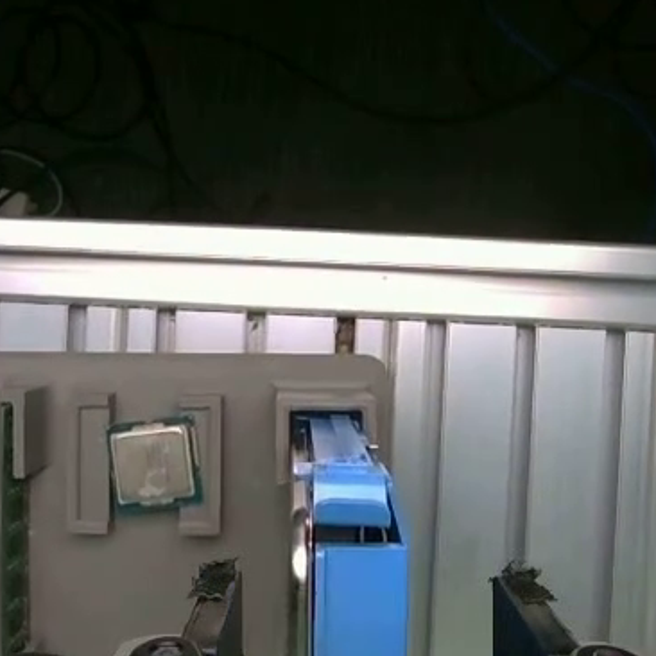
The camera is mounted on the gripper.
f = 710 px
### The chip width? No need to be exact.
36 mm

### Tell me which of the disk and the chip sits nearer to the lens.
the disk

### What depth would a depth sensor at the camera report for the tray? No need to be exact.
303 mm

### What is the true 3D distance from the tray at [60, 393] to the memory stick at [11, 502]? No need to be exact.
48 mm

